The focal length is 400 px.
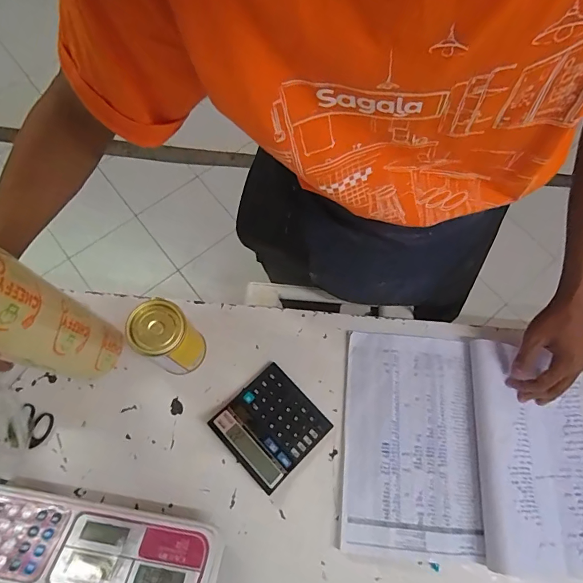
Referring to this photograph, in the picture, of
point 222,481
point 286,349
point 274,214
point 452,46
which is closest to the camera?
point 452,46

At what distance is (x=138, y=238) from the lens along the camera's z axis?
1.619 m

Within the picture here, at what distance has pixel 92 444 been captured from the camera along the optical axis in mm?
562

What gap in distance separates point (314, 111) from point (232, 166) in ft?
5.101

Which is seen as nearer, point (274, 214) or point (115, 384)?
point (274, 214)

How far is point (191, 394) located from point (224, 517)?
0.171 m

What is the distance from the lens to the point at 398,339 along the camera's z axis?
2.014ft

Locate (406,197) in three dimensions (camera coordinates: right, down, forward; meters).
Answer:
(0.107, -0.088, 0.373)

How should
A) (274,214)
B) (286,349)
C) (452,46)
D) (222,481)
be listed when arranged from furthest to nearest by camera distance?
(286,349)
(222,481)
(274,214)
(452,46)

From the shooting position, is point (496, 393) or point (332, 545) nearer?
point (332, 545)

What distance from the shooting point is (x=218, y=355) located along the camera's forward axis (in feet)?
2.009

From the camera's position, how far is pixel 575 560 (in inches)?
20.33

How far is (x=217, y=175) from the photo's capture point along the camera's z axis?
174.7cm

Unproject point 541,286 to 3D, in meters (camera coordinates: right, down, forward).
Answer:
(0.954, -0.018, 1.523)

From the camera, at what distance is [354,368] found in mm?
598

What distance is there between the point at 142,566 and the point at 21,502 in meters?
0.179

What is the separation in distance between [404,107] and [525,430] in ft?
1.637

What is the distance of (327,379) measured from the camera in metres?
0.597

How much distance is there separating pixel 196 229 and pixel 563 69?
1.573 metres

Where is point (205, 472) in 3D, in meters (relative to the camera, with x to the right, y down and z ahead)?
(-0.120, 0.250, 0.554)

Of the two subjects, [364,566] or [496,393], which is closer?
[364,566]

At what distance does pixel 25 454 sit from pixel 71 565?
0.168 m

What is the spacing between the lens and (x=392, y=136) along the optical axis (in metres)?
0.324
